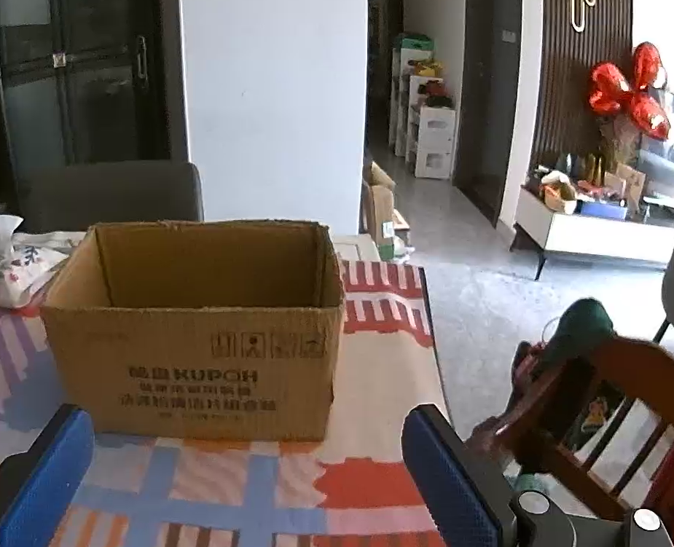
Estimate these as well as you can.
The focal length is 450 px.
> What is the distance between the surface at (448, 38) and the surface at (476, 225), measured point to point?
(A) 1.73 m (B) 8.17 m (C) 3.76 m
(A)
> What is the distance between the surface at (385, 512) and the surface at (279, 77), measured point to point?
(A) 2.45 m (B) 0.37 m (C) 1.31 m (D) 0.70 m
(C)
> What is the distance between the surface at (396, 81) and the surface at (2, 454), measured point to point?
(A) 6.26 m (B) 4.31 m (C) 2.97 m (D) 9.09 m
(B)
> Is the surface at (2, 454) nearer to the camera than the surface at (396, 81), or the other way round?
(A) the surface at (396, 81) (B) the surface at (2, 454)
(B)
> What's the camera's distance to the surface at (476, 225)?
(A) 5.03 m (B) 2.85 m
(B)
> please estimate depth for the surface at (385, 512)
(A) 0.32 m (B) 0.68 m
(A)
